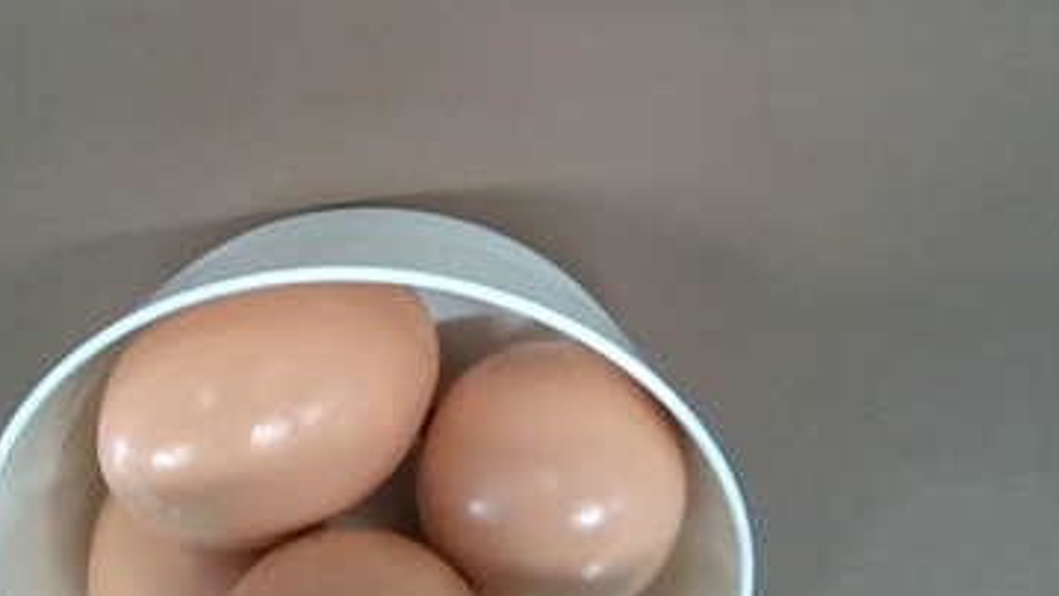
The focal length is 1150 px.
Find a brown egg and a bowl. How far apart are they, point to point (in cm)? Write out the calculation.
Brown egg: at (553, 479), depth ≈ 16.8 cm
Bowl: at (488, 287), depth ≈ 15.7 cm
Gap across the image ≈ 3.0 cm
Depth gap = 16.8 − 15.7 = 1.1 cm
Total distance = √(gap across the image² + depth gap²) = √(3.0² + 1.1²) = 3.2 cm
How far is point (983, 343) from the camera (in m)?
0.206
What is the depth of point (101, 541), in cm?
18.8
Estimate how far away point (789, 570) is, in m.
0.229
